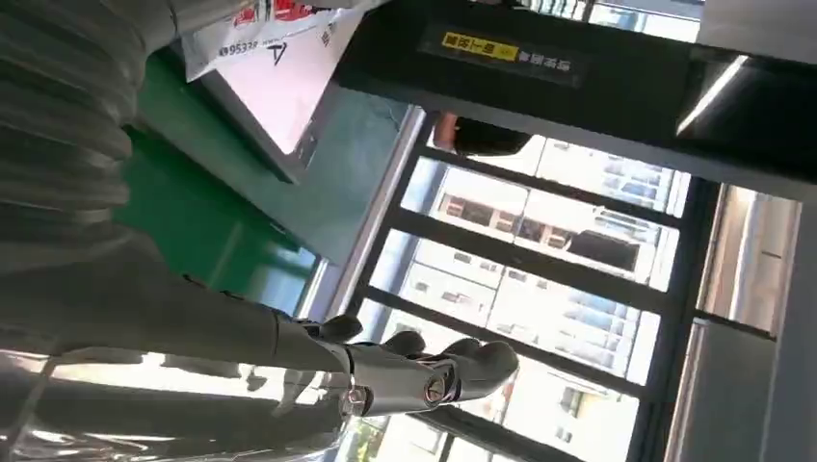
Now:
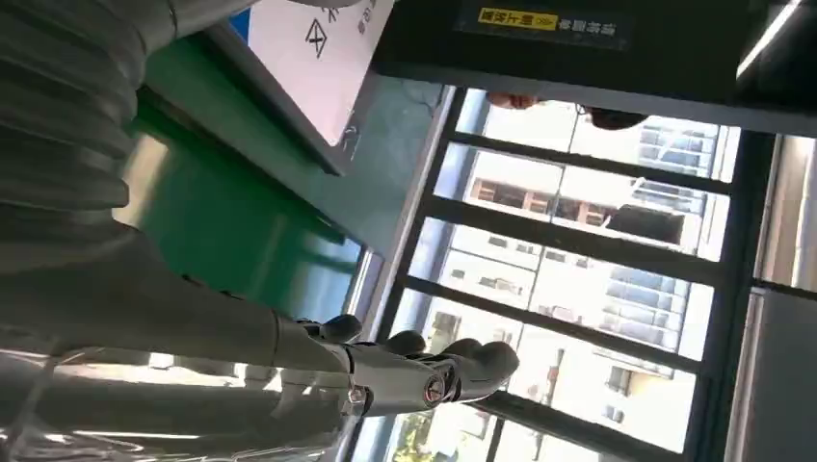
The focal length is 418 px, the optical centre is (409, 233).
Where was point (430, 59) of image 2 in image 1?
[393, 77]
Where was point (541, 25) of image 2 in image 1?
[502, 55]
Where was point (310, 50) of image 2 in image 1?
[268, 57]
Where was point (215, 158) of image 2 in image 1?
[160, 158]
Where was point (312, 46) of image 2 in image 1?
[270, 53]
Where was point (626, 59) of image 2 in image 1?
[578, 96]
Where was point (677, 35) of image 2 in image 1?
[626, 78]
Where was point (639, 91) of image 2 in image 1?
[587, 128]
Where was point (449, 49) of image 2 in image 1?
[413, 69]
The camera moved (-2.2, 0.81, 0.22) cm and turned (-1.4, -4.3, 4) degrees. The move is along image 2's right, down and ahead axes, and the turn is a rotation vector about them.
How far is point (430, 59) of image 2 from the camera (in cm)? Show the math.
Match in image 1: (393, 77)
Lens distortion: small
Without the rotation = (393, 77) rotated by (1.4, 4.3, -4) degrees = (413, 66)
Disparity in x = 413 - 430 = -17 px
Pixels from centre = 413 - 409 = 4 px
Depth = (focal length · move right - pixels from centre · move ahead) / disparity = (418 · (-2.2) - 4 · 0.22) / (-17) = (-919.6 - 0.88) / (-17) = -920.48 / (-17) = 54.1 cm
